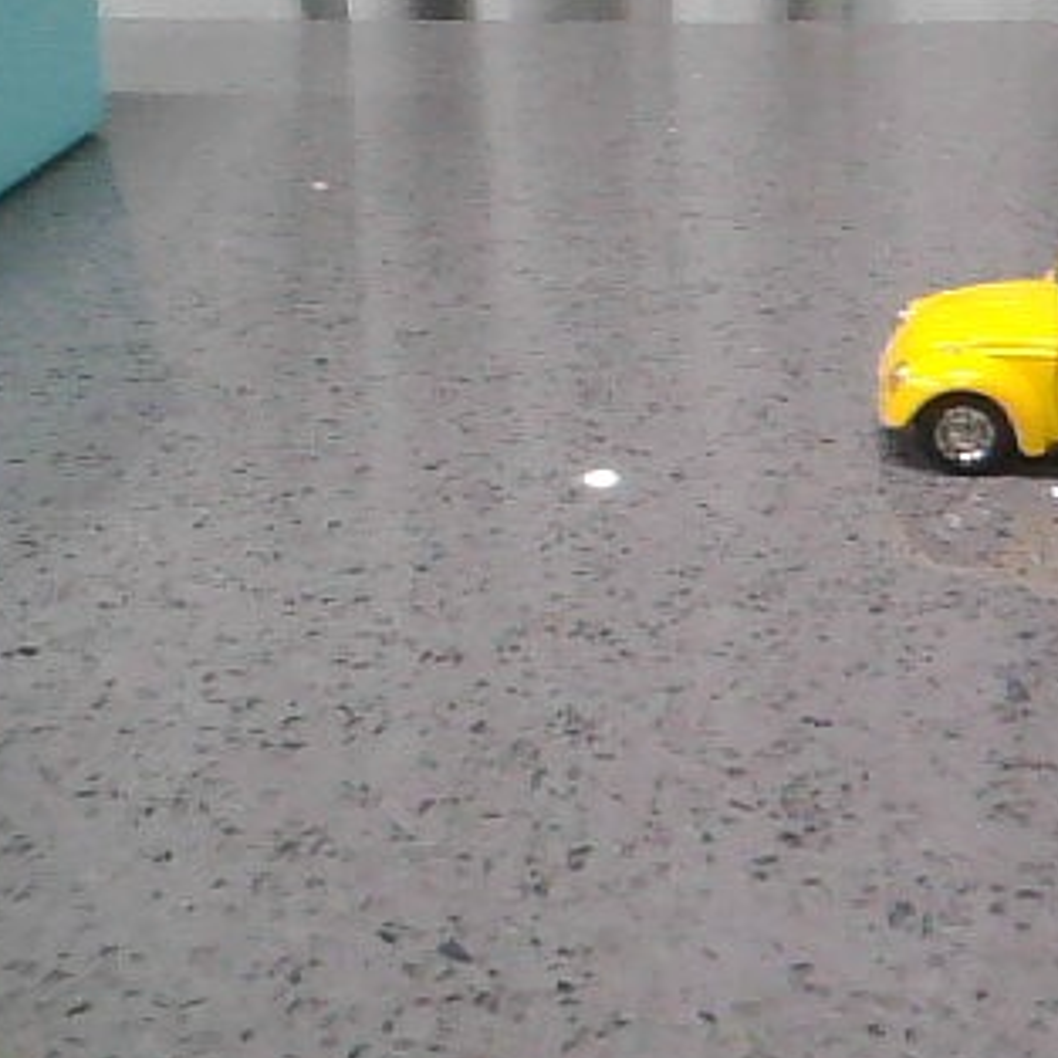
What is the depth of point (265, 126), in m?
0.77
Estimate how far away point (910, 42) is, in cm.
77.1
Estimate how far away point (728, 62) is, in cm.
75.7
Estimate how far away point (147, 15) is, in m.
0.75
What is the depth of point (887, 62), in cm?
78.7
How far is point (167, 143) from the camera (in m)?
0.77
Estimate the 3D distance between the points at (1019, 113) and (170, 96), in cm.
39.0
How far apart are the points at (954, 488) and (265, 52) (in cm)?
54.4
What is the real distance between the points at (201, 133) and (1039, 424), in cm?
56.9
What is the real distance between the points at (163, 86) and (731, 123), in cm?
26.1
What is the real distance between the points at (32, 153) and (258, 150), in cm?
28.5
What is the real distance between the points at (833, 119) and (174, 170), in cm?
32.2
